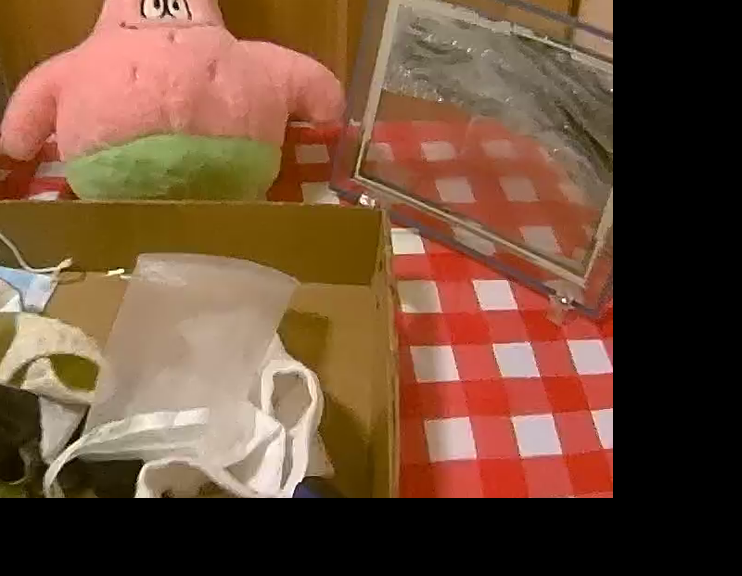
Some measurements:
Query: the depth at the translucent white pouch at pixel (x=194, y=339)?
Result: 34.9 centimetres
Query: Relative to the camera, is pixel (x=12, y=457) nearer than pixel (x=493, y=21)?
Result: Yes
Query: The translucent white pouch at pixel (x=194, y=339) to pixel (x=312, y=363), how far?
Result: 9.0 centimetres
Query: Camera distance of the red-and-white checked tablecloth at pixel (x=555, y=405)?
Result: 39.6 centimetres
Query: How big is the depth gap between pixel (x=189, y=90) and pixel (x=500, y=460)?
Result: 6.5 centimetres
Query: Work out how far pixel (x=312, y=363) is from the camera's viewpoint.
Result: 41.2 centimetres
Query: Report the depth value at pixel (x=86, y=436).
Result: 28.9 centimetres
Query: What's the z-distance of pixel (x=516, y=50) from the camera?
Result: 42.3 centimetres
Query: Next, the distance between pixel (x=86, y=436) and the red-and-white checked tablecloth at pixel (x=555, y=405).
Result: 27.3 centimetres
